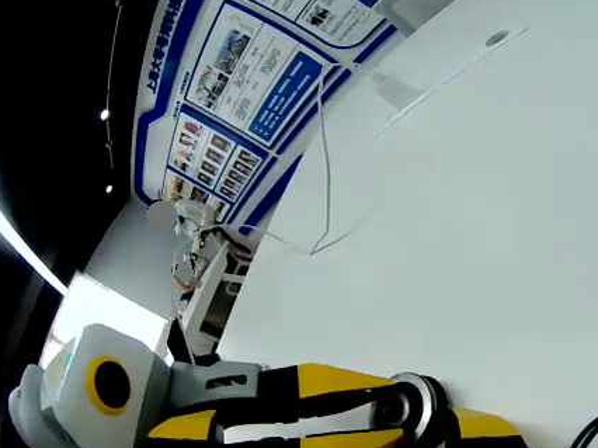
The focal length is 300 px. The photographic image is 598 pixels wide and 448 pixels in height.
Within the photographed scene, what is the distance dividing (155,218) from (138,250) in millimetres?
528

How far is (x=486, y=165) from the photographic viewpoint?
0.18 m

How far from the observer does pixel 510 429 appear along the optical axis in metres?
0.06

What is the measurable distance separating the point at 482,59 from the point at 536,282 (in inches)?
12.30

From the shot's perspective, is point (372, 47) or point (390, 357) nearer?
point (390, 357)

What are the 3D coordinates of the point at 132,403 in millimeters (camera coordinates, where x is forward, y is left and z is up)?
(104, 81, -78)

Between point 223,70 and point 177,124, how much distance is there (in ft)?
2.97

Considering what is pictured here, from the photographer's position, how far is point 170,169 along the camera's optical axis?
3490 millimetres

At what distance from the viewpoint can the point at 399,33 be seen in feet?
5.46

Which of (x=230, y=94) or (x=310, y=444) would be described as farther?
(x=230, y=94)

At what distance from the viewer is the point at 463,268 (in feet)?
0.51

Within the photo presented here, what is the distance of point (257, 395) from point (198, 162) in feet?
11.31

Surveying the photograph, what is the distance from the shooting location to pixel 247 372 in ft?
0.47

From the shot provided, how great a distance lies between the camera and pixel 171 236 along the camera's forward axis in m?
4.16

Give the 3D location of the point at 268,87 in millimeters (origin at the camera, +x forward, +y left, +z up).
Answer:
(2338, 278, 1166)

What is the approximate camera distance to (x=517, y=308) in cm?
10.8

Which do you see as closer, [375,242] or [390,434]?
[390,434]

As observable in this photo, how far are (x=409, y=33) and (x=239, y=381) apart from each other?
1031 mm

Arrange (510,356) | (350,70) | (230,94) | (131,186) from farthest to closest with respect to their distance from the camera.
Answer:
(131,186) > (230,94) > (350,70) > (510,356)

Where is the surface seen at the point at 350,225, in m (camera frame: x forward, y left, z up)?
(0.343, -0.059, -0.001)

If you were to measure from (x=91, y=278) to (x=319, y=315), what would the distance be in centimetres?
439.0

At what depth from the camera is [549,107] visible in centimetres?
14.7

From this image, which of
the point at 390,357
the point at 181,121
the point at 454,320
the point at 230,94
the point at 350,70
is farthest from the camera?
the point at 181,121
